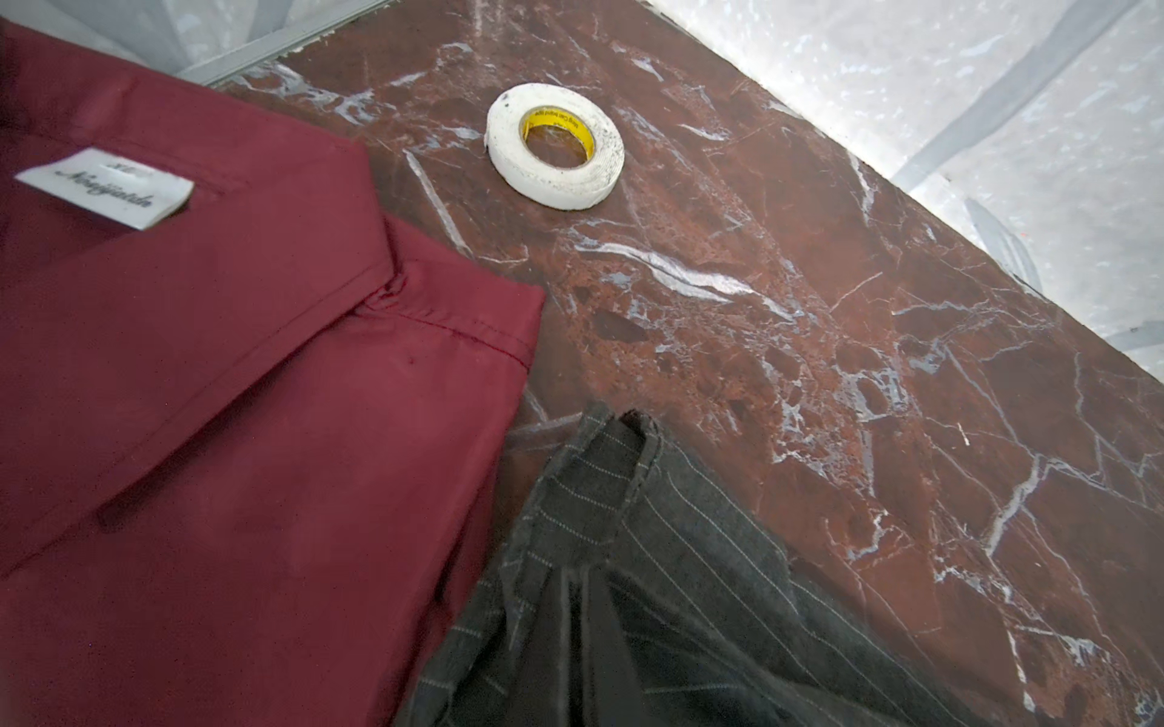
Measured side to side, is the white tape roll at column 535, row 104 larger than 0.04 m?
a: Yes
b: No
a: Yes

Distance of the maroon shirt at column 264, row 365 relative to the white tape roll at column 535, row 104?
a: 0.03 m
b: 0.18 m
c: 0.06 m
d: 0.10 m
b: 0.18 m

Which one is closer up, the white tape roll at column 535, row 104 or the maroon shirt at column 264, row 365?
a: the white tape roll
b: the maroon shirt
b: the maroon shirt

